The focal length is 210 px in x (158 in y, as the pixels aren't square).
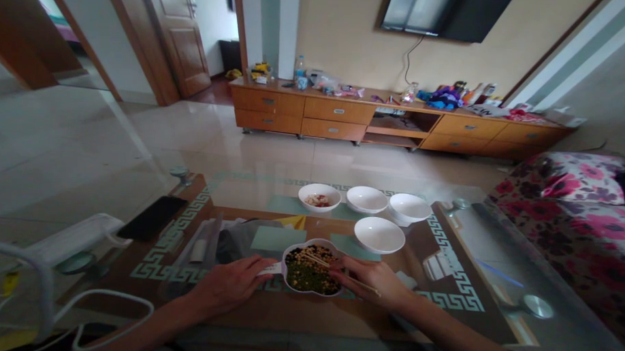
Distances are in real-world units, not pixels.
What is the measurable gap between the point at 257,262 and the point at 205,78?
11.333 feet

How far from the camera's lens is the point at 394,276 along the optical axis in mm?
345

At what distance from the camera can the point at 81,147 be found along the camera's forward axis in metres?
1.429

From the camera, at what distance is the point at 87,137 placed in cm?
159.5

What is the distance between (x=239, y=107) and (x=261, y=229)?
147.2 cm

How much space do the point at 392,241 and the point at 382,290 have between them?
183 mm

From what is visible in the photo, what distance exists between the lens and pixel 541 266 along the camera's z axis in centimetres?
90.1

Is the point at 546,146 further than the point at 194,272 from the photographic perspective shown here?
Yes

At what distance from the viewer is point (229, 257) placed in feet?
2.231

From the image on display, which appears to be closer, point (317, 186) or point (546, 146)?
point (317, 186)

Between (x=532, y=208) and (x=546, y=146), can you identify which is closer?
(x=532, y=208)

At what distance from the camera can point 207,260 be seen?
70.1cm

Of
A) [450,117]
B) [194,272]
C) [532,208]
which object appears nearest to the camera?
[194,272]

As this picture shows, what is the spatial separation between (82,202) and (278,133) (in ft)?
4.551

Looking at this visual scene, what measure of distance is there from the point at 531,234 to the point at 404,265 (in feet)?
2.261

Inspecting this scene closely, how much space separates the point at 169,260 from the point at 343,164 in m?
1.522

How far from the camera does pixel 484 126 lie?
5.595 ft

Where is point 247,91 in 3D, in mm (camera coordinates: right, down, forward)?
(-460, -776, 1574)

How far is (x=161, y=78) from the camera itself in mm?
2098

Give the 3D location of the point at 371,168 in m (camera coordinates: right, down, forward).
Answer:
(0.530, -0.072, 1.920)

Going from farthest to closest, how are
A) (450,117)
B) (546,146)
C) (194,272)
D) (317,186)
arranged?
1. (546,146)
2. (450,117)
3. (317,186)
4. (194,272)

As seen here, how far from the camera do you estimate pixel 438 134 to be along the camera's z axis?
5.774 feet

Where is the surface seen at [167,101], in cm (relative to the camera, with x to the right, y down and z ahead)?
(-146.6, -98.3, 225.3)
